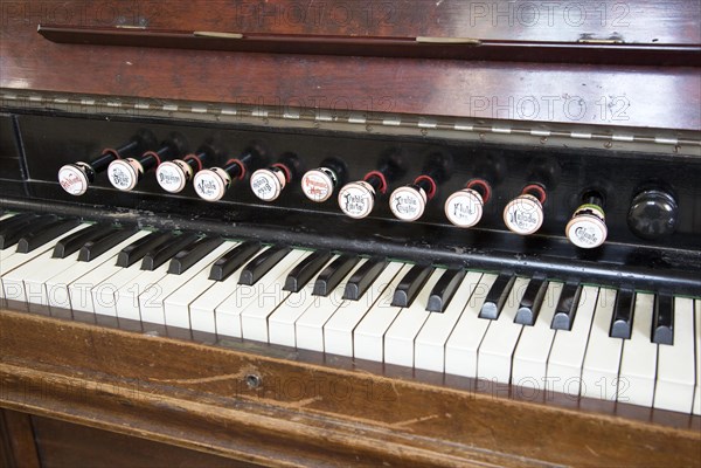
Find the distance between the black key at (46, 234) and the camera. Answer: 112 cm
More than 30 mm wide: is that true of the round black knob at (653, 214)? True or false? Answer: true
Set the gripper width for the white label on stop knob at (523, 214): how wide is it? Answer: 3 cm
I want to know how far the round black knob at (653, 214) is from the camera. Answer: 91 cm
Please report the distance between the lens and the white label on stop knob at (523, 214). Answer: 93 cm
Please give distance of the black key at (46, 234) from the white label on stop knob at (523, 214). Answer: 47 cm
